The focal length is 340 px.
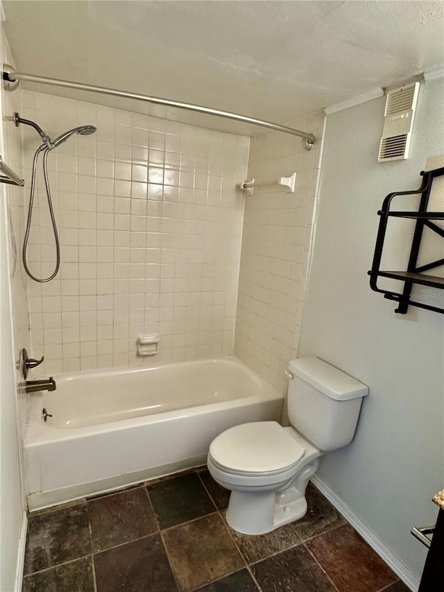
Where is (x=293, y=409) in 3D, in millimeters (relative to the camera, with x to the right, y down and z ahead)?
(389, 616, 1850)

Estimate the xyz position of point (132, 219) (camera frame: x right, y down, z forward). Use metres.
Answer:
(-0.60, -0.51, 2.28)

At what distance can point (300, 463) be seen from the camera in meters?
1.64

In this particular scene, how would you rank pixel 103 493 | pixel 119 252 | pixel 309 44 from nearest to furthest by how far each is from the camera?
pixel 309 44 < pixel 103 493 < pixel 119 252

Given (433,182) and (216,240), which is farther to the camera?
(216,240)

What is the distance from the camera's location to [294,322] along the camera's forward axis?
6.93 feet

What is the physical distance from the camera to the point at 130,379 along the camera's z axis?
245cm

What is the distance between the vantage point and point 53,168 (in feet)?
6.66

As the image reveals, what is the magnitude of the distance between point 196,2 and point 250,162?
1.55 m

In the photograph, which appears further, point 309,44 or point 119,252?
point 119,252

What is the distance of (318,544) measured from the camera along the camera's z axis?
1.63m

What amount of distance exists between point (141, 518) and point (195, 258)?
1634 mm

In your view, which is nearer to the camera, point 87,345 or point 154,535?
point 154,535

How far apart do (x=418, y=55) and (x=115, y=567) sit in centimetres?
234

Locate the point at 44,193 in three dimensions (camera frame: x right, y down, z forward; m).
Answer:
(-1.06, -0.61, 2.03)

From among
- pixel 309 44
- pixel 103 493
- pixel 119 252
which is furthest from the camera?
pixel 119 252

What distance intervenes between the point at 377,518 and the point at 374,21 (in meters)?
1.99

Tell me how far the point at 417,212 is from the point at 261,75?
2.89 ft

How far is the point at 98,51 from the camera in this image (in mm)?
1385

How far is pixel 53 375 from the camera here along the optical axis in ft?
7.44

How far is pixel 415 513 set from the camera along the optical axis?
141cm

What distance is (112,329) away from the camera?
2.38 m

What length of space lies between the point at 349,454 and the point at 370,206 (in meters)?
1.24
